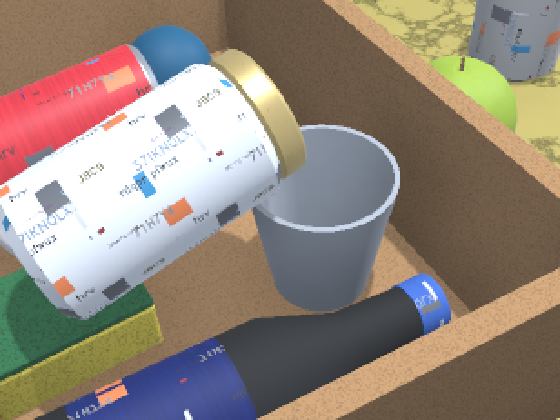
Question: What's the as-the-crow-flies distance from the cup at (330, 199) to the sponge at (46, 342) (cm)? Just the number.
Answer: 18.1

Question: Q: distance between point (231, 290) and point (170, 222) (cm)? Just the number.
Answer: 12.8

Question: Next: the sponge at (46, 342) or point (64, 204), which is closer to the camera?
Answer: point (64, 204)

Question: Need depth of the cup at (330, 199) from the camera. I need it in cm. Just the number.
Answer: 44.2

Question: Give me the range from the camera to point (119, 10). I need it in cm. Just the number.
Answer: 54.6

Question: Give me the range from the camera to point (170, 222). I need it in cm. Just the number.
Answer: 31.9

